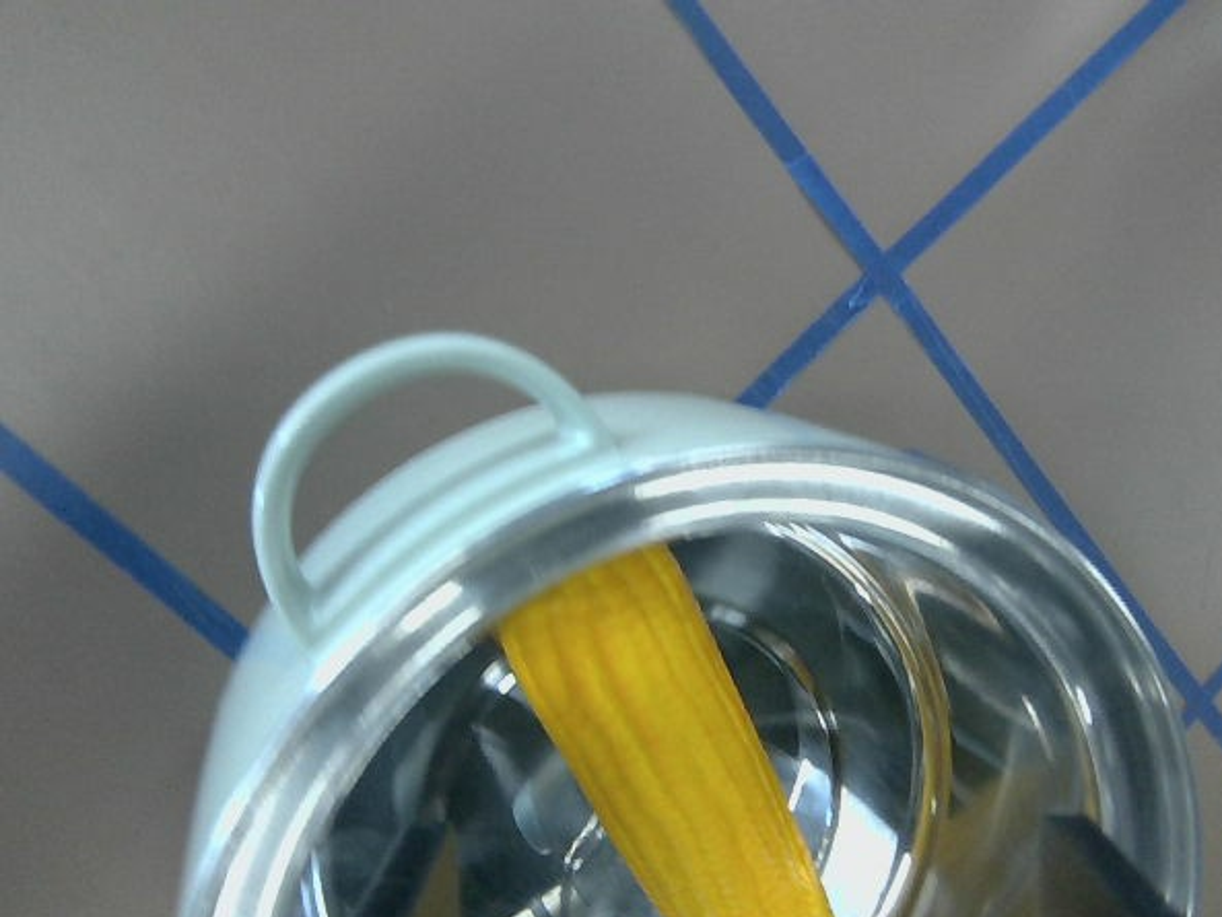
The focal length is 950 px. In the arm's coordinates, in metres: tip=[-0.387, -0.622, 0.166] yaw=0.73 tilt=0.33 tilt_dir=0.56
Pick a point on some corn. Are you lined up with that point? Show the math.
Corn: at (615, 660)
Going straight down, the gripper lands at: (622, 697)
Offset right in the image ≈ -0.002 m
Offset up in the image ≈ 0.010 m
Image right, in the arm's axes = (cos(yaw), sin(yaw)) = (cos(0.73), sin(0.73)) = (0.745, 0.667)
Image up, in the arm's axes = (-sin(yaw), cos(yaw)) = (-0.667, 0.745)
Move = offset right · image right + offset up · image up = -0.002 · (0.745, 0.667) + 0.010 · (-0.667, 0.745) = (-0.008, 0.006) m
Goal = tip + move = (-0.387, -0.622) + (-0.008, 0.006) = (-0.395, -0.616) m
Distance to move = √((-0.008)² + 0.006²) = 0.010 m
Lined up (within 0.02 m)? 0.010 < 0.02, so yes
